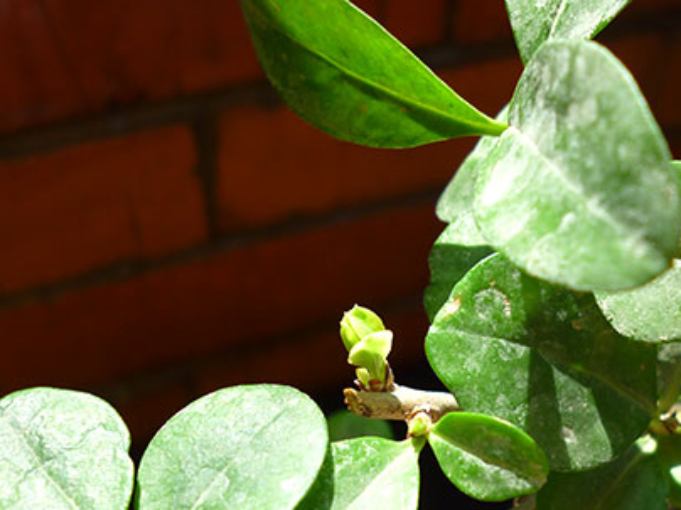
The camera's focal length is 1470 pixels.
Determine the physical width of the green leaf seen at (580, 175). Report lengths in centimetres.
3

Can you tell me whether the red brick seen at (201, 305) or the green leaf seen at (580, 175) is closer to the camera?
green leaf

